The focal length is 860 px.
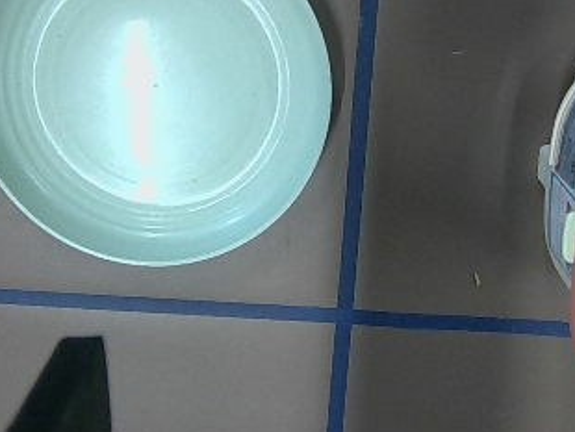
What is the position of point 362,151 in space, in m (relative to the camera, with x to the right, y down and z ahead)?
(0.044, -0.038, 0.496)

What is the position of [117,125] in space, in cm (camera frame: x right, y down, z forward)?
(-9.8, -5.2, 49.2)

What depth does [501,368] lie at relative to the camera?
1.733 feet

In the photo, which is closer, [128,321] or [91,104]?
[91,104]

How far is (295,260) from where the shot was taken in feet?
1.687

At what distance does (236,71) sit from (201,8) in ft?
0.132

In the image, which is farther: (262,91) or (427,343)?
(427,343)

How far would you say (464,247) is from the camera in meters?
0.509

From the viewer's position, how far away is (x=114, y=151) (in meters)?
0.496

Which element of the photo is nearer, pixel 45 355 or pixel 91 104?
pixel 91 104

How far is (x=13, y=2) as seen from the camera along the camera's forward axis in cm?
47.1

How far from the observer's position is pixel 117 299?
52.3cm

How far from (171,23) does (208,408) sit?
0.774ft

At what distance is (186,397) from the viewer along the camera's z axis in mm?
539

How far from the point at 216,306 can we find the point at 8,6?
0.692 feet

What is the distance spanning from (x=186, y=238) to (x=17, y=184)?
0.101 meters

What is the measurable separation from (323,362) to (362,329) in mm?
32

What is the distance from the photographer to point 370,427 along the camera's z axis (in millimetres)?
540

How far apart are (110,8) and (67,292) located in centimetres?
17.2

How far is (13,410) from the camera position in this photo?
0.545 metres

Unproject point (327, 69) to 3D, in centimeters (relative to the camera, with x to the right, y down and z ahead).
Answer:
(2.2, -8.3, 47.8)
